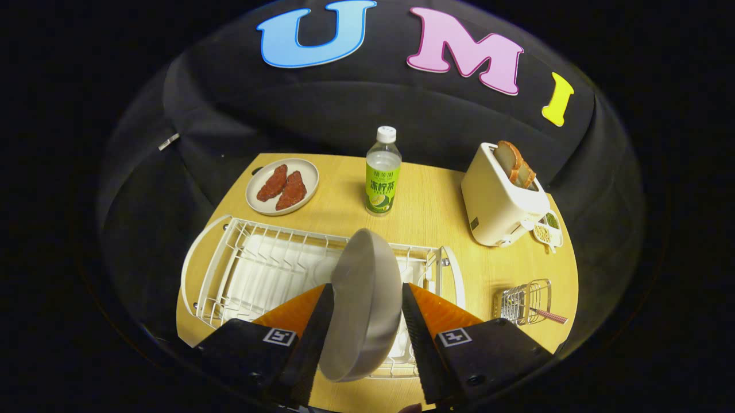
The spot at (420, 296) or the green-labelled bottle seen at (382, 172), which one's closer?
the spot at (420, 296)
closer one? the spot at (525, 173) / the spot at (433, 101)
the spot at (525, 173)
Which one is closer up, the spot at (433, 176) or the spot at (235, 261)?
the spot at (235, 261)
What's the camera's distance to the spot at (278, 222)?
372mm
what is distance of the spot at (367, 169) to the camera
311mm
